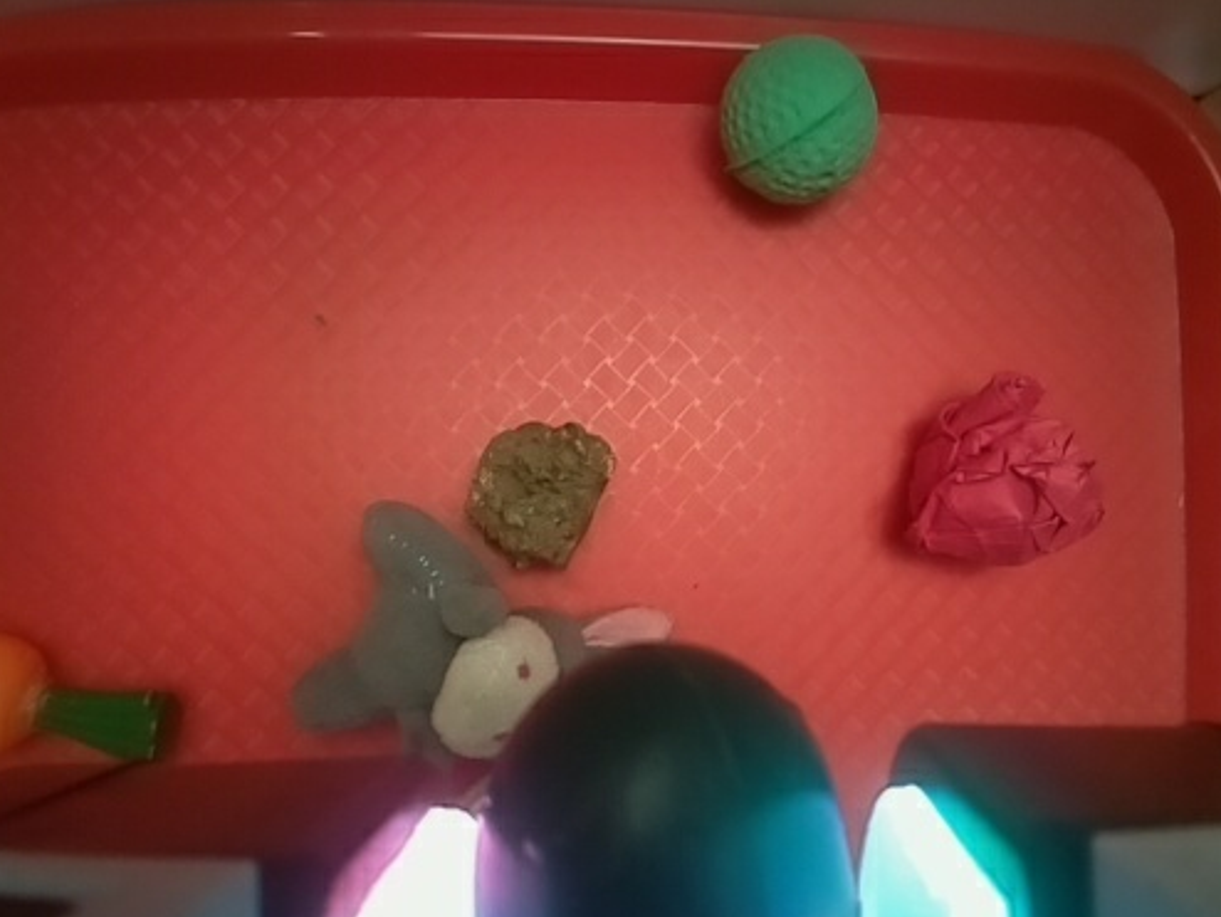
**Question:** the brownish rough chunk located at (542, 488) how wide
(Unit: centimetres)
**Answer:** Approximately 2.9 cm.

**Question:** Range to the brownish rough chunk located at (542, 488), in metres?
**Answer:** Approximately 0.190 m.

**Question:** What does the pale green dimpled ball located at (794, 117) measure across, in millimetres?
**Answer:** Approximately 38 mm.

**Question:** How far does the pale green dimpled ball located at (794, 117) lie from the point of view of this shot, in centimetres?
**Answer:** Approximately 18.6 cm.

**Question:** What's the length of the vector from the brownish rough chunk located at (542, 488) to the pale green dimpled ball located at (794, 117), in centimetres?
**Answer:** Approximately 10.4 cm.

